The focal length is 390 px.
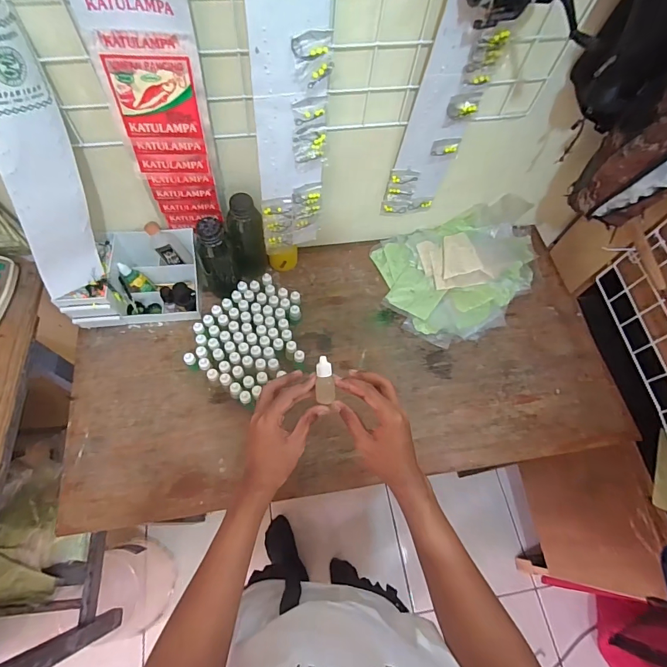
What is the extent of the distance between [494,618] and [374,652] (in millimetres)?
140

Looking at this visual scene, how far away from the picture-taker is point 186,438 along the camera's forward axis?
0.66 m

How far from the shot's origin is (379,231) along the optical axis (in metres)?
0.82

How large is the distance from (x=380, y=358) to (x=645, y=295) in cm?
49.6

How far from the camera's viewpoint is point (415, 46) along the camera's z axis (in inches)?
19.91

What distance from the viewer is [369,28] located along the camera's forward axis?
1.568ft

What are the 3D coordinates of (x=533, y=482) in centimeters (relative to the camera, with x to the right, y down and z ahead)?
(53.9, 40.1, 109.0)

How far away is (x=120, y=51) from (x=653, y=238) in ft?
2.86

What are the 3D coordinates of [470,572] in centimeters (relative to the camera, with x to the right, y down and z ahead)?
(14.0, 24.7, 41.4)

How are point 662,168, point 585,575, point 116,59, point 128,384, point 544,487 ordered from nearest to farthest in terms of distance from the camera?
point 116,59 → point 662,168 → point 128,384 → point 585,575 → point 544,487

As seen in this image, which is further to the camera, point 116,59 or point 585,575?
point 585,575

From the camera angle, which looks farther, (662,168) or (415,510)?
(662,168)

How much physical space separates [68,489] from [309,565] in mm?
834

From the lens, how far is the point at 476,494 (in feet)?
4.29

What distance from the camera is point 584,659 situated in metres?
1.14

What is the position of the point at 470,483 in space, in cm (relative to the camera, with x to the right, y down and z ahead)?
(44.7, 49.2, 131.7)

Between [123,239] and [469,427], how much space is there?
2.342ft

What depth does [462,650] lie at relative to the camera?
0.38 meters

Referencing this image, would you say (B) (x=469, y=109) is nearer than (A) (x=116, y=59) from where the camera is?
No

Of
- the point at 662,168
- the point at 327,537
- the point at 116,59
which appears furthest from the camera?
the point at 327,537

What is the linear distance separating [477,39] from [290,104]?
0.25 meters

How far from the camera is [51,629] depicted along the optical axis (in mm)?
1012

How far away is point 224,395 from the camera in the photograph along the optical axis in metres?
0.69
